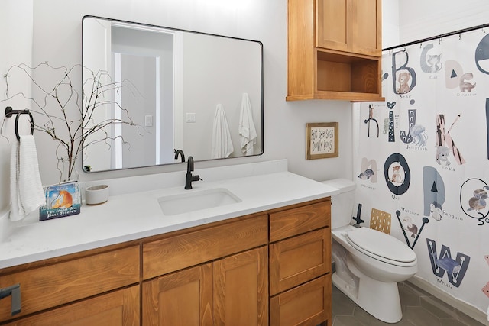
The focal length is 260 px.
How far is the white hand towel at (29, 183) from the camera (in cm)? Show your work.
Endpoints: (24, 135), (23, 218)
Actual size ≈ 30.4 cm
Size in the image = √((24 − 23)² + (218 − 135)²) = 83 px
Distance = focal length × actual size ÷ size in the image = 260 × 30.4 ÷ 83 = 95.2 cm
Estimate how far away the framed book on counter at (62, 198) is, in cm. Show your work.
Endpoints: (39, 208), (80, 208)
Actual size ≈ 17.6 cm
Size in the image = 80 − 39 = 41 px
Distance = focal length × actual size ÷ size in the image = 260 × 17.6 ÷ 41 = 111.6 cm
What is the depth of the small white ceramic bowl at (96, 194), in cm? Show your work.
Endpoints: (84, 195), (109, 195)
Actual size ≈ 11.9 cm
Size in the image = 109 − 84 = 25 px
Distance = focal length × actual size ÷ size in the image = 260 × 11.9 ÷ 25 = 123.8 cm
